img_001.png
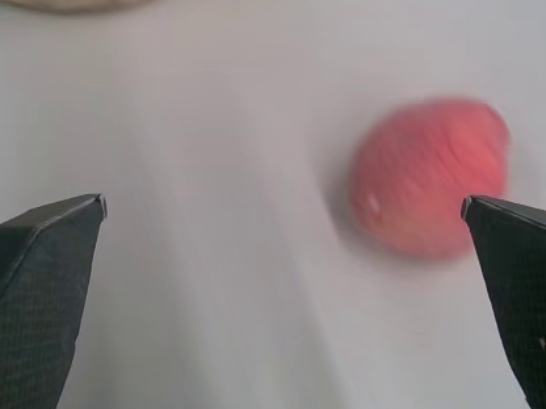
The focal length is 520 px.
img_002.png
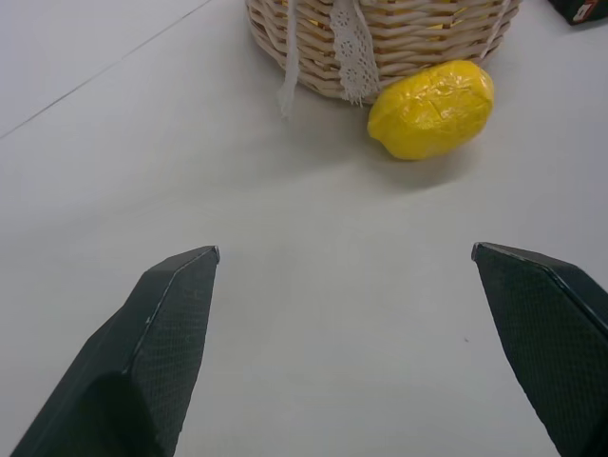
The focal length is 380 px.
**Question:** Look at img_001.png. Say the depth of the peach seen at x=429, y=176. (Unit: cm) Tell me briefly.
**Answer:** 17.7 centimeters or so.

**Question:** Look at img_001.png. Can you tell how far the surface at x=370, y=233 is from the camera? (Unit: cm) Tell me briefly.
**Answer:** Roughly 20.7 centimeters from the viewpoint.

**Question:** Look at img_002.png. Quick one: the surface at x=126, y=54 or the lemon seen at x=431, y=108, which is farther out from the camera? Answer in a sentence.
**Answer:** The more distant is the surface at x=126, y=54.

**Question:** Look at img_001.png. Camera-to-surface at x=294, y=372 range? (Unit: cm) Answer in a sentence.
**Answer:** I'd say 19.6 centimeters.

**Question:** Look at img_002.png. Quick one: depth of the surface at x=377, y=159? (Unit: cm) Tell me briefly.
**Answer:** Close to 24.3 centimeters.

